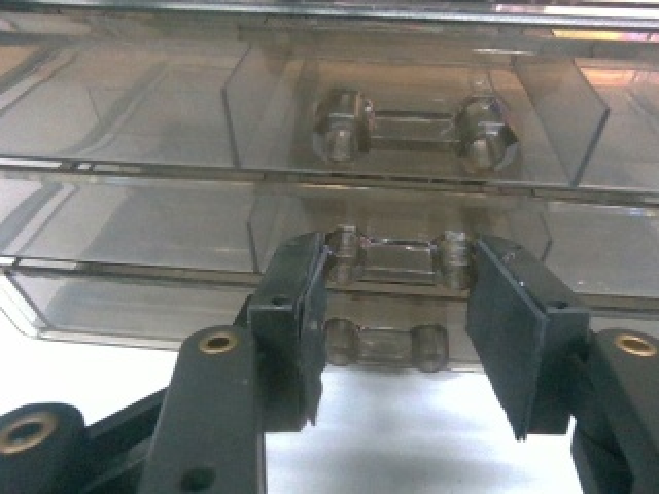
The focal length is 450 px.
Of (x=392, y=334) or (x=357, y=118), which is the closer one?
(x=357, y=118)

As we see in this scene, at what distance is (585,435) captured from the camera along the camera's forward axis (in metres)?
0.065

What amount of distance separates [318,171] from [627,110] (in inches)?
2.28

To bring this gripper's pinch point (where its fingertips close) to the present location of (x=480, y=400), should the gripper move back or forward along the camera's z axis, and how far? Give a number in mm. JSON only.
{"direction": "forward", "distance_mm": 22}

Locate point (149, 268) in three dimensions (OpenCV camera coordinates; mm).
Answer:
(-48, 6, 123)

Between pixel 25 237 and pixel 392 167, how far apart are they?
100 millimetres

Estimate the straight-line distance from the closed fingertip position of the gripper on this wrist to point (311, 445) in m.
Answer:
0.055

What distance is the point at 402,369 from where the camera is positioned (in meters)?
0.141

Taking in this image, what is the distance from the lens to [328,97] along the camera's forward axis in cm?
8.2

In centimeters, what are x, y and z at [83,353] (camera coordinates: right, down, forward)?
(-7.9, 3.4, 14.9)

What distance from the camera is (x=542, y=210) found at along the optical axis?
8.2cm

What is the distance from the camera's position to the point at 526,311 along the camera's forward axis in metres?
0.069

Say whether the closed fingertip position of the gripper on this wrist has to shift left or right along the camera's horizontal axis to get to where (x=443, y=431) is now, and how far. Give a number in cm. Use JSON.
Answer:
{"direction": "right", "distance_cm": 1.8}

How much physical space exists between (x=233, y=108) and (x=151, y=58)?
0.64 inches

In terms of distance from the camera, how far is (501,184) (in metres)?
0.078

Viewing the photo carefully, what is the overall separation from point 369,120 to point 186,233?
5.0 cm

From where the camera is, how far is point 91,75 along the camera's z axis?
8.5cm

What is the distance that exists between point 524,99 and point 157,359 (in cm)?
12.9

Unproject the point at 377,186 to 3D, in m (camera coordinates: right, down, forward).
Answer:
(0.009, -0.011, 0.080)

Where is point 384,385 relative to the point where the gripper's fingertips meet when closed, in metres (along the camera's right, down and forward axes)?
(0.002, 0.037, 0.026)

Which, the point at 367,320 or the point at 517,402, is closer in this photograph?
the point at 517,402

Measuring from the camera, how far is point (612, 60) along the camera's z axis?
0.073 meters

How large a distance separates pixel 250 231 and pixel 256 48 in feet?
0.115

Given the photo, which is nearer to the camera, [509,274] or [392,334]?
[509,274]

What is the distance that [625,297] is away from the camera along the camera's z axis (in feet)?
0.312
